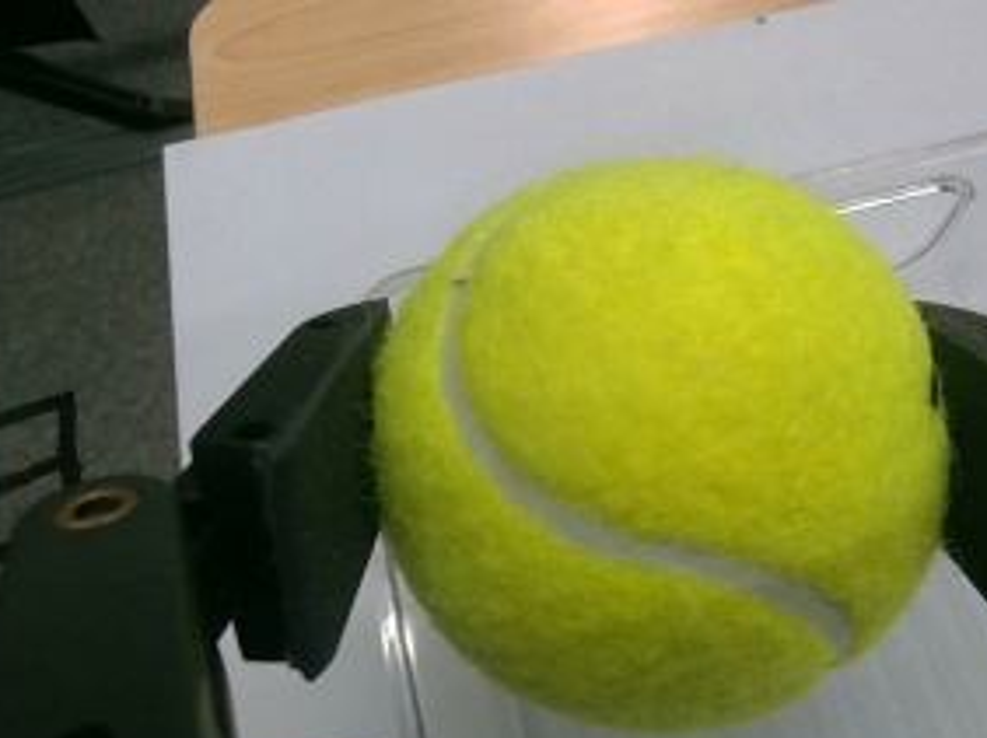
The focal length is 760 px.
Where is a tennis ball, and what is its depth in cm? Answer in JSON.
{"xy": [663, 442], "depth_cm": 7.8}
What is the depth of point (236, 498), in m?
0.076
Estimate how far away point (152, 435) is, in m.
0.925
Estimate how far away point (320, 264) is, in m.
0.228
